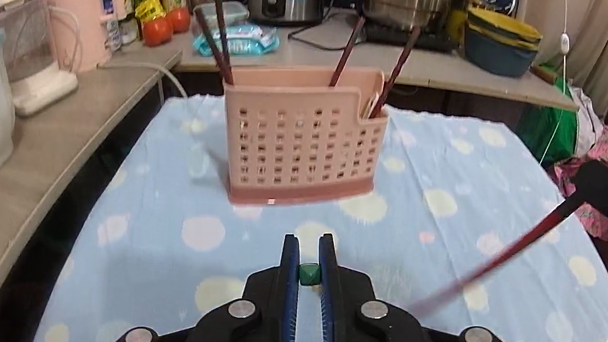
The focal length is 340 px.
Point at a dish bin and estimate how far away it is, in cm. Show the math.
Location: (302, 143)
Endpoints: (227, 136), (385, 132)
Size in pixels = sqrt((385 - 227)^2 + (136 - 132)^2) = 158 px
Actual size: about 18.0 cm
Distance from the camera = focal length * actual size / size in pixels = 340 * 18.0 / 158 = 38.7 cm
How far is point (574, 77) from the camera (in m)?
1.090
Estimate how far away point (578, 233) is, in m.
0.375
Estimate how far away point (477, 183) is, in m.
0.461
